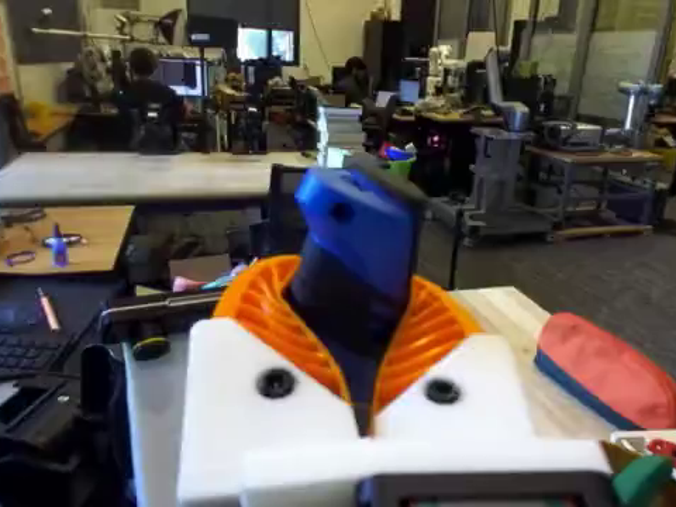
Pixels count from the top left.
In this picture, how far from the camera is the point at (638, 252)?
about 4050 mm

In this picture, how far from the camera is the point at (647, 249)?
about 4130 mm

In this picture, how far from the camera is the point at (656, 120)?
about 5020 mm

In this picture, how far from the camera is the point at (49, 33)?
about 5623 mm

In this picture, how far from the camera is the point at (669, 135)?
about 5486 mm

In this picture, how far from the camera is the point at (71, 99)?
about 5576 mm

